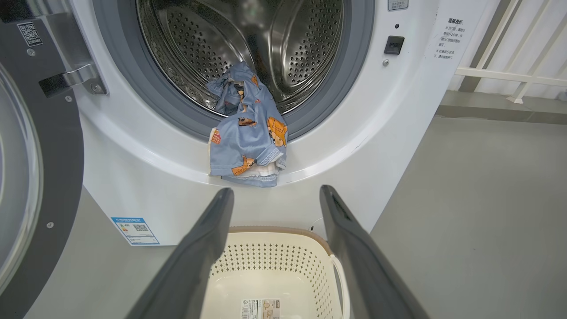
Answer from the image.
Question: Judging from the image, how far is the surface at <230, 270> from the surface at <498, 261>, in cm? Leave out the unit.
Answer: 65

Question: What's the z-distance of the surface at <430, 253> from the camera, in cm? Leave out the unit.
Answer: 52

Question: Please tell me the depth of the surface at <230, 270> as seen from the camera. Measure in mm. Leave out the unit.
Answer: 473

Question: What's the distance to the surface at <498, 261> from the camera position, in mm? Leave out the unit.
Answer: 499

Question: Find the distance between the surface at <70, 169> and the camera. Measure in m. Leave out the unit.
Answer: 0.25

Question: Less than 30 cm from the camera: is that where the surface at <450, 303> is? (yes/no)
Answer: no

